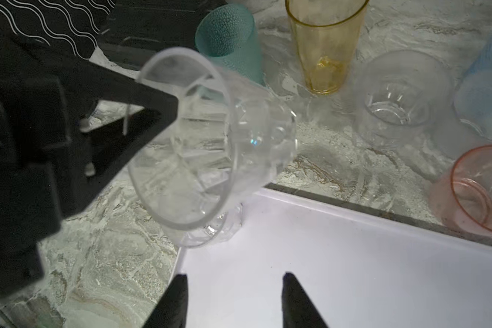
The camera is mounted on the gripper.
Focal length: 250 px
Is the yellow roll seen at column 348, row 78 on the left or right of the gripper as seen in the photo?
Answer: I can't tell, because I don't see any yellow roll.
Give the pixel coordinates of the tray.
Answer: column 390, row 296
